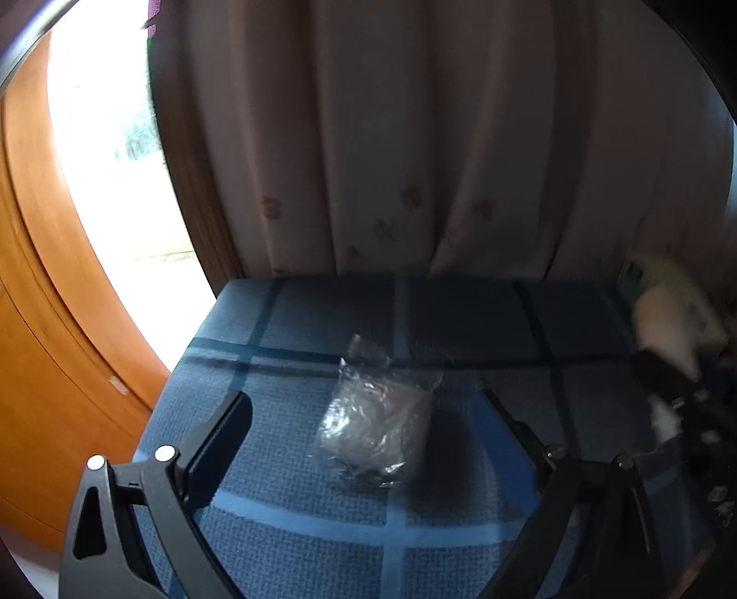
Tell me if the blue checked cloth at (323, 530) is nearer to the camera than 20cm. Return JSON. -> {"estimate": true}
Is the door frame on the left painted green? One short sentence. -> No, it's an orange-brown wood colour.
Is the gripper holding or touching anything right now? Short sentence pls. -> No, the jaws are open and not holding anything.
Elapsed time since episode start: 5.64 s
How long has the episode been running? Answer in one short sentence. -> It has been running for 5.64 s.
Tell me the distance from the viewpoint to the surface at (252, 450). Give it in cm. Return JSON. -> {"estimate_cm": 13.5}
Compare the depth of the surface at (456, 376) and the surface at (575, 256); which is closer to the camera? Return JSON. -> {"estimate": "surface at (456, 376)"}
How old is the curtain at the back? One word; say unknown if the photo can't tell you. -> Unknown
